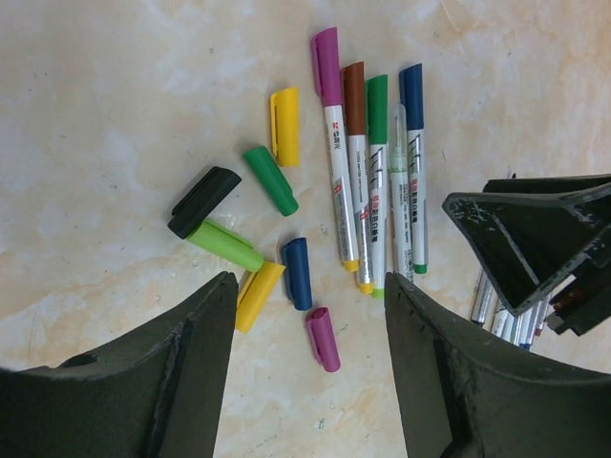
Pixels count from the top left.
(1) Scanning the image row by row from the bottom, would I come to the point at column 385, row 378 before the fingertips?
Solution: yes
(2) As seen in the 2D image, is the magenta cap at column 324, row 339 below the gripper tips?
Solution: yes
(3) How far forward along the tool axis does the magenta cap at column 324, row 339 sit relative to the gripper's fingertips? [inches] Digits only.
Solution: 1.1
